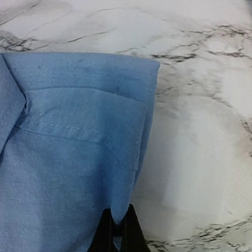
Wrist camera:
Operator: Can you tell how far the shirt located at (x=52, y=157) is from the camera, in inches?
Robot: around 3.6 in
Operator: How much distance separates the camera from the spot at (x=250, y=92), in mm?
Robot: around 107 mm
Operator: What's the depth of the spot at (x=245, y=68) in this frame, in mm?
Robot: around 108 mm
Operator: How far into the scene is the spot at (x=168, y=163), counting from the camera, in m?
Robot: around 0.103 m
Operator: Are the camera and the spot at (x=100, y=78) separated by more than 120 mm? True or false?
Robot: false
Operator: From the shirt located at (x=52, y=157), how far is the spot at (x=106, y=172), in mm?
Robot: around 30 mm
